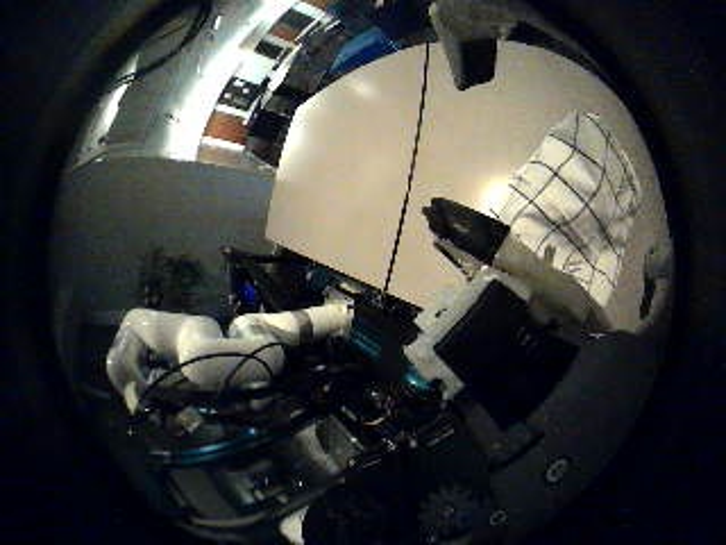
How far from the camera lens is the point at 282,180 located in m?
0.781

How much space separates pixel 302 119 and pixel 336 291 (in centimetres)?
92.4

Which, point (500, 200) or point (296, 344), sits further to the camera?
point (296, 344)

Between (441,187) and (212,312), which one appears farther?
(212,312)

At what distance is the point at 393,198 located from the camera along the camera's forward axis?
0.369 m

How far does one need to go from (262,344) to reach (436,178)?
47.8 centimetres

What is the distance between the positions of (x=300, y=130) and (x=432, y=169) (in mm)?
790

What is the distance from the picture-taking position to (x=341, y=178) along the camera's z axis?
48.5cm

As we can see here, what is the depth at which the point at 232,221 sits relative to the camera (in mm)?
1656

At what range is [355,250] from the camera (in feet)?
1.457

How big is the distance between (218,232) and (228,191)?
48.4 cm

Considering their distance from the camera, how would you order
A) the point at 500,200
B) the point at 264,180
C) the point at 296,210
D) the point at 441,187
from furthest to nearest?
the point at 264,180
the point at 296,210
the point at 441,187
the point at 500,200

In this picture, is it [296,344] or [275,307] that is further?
[275,307]

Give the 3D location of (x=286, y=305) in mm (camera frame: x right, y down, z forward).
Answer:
(-259, 128, 574)

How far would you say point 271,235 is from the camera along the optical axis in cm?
83.5

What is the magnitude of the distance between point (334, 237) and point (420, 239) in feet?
0.852

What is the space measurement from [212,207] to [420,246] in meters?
2.114

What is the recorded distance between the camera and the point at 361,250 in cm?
42.8

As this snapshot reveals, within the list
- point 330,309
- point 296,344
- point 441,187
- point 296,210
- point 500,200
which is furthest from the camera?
point 296,210

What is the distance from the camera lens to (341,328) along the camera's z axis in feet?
1.672

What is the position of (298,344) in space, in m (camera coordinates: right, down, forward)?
(-0.157, 0.190, 0.402)

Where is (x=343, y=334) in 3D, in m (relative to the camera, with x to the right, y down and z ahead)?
(-0.052, 0.208, 0.522)

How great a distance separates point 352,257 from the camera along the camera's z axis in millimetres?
449
